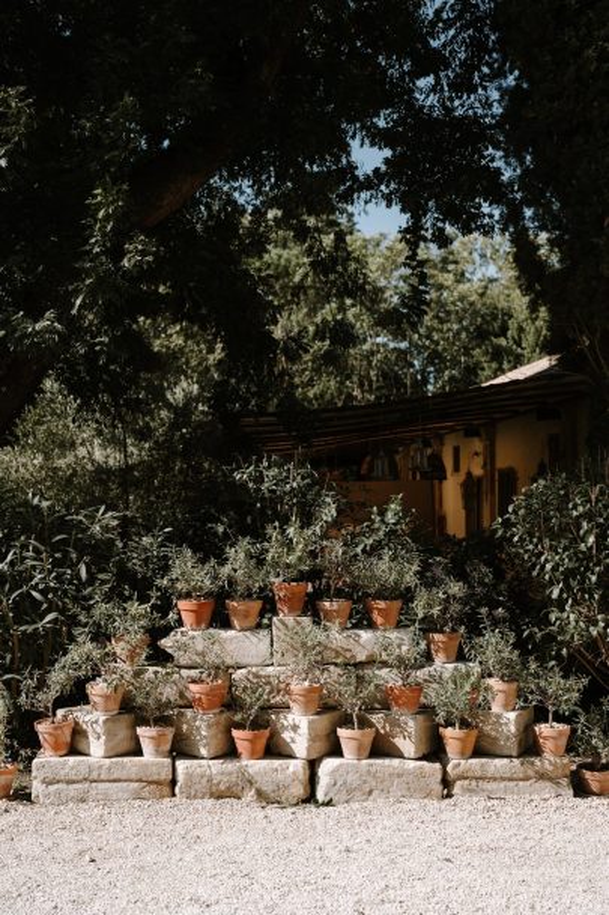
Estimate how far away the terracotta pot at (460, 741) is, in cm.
545.7
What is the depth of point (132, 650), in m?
5.723
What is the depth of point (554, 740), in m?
5.492
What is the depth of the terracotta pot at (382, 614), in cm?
587.1
